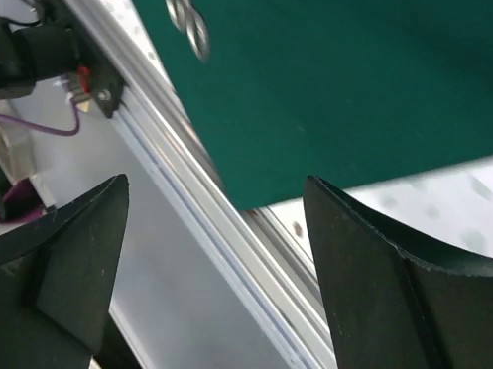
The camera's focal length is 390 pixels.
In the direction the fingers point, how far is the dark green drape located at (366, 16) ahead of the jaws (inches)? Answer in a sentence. Depth-wise, along the approach, the dark green drape located at (366, 16) lies in front of the fingers by 4.1 inches.
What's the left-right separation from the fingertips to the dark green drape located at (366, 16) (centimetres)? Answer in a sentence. The left-right offset of the dark green drape located at (366, 16) with respect to the end effector is 8.1 centimetres right.
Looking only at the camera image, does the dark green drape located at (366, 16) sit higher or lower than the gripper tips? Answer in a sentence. The dark green drape located at (366, 16) is higher in the camera image.
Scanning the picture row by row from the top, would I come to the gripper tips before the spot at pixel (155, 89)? No.
